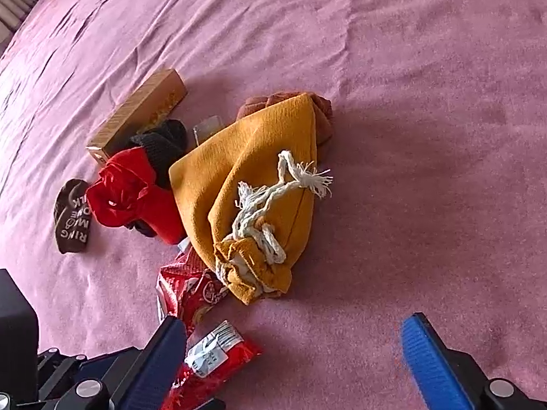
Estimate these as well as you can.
Input: Do you know how wide the orange cloth pouch at x=247, y=189 is in centimeters?
Output: The real width of the orange cloth pouch at x=247, y=189 is roughly 10.4cm.
Input: Between the orange cloth pouch at x=247, y=189 and the red pouch at x=188, y=286, what's closest to the camera?
Output: Of the two, the orange cloth pouch at x=247, y=189 and the red pouch at x=188, y=286, the one nearest the camera is the orange cloth pouch.
